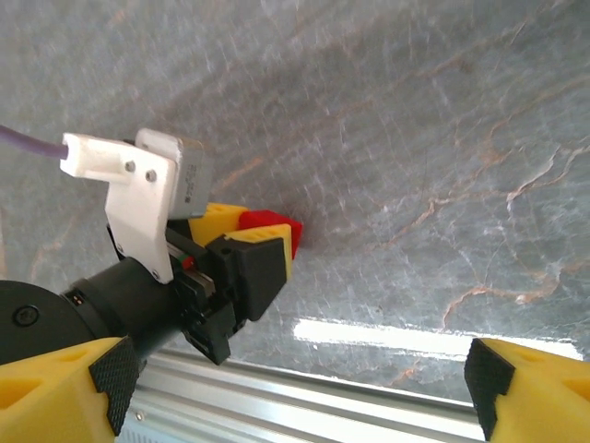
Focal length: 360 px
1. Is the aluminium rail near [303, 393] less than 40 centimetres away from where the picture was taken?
Yes
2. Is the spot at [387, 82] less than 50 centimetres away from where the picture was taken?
Yes
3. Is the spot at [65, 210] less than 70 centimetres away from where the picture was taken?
Yes
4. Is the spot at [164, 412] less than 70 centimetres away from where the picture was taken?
Yes
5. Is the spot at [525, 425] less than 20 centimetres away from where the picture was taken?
Yes
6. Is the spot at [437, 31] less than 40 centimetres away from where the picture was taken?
Yes
